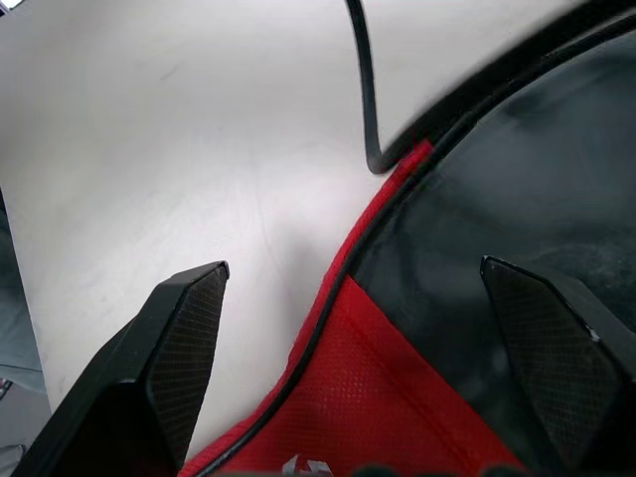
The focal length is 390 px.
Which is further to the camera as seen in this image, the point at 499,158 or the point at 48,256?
the point at 48,256

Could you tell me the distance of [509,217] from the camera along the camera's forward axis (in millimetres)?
112

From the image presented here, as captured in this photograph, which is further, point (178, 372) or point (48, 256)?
point (48, 256)

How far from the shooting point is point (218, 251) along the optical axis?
150 millimetres

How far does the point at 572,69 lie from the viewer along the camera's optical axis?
122mm

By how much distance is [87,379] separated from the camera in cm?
5.9

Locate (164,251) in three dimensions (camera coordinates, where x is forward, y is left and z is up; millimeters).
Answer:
(161, 61, -6)

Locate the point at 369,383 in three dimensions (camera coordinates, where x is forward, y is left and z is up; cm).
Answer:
(10.2, -1.5, -3.8)

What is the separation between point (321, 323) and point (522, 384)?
0.172 feet

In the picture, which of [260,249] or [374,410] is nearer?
[374,410]

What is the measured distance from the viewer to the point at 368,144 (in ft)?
0.466

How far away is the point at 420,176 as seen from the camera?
0.413ft

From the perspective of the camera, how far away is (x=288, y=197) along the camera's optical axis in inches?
5.81

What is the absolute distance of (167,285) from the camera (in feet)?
0.256

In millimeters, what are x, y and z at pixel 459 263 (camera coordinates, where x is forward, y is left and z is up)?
(111, -42, -7)

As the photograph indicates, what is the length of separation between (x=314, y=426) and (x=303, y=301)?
3.6 centimetres

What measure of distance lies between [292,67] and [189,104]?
59 millimetres

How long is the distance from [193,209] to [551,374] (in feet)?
0.451

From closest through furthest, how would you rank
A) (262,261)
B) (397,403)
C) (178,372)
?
(178,372) → (397,403) → (262,261)

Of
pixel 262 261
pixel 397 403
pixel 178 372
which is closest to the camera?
pixel 178 372

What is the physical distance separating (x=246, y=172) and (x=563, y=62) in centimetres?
11.8

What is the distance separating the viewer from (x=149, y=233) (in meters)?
0.169
